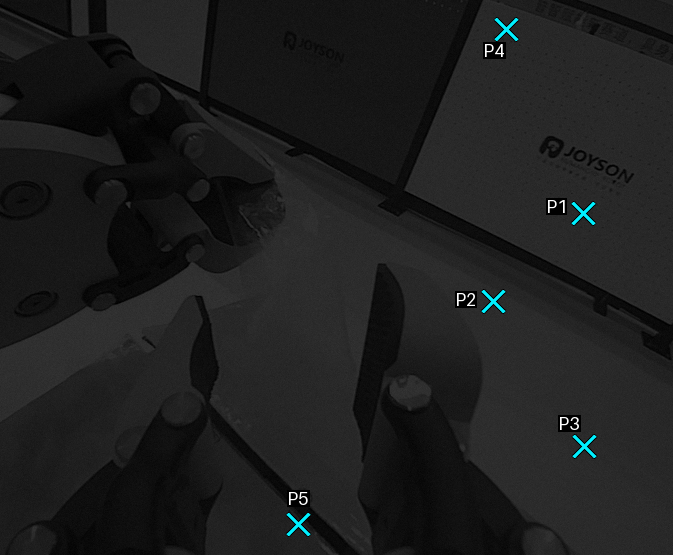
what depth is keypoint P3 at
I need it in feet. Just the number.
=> 4.6
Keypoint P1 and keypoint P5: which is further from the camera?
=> keypoint P1
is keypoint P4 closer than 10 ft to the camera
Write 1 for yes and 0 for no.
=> 1
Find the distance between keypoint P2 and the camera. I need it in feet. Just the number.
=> 6.4
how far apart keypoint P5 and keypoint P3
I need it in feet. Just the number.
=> 4.9
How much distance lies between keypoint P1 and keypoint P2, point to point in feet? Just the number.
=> 2.1
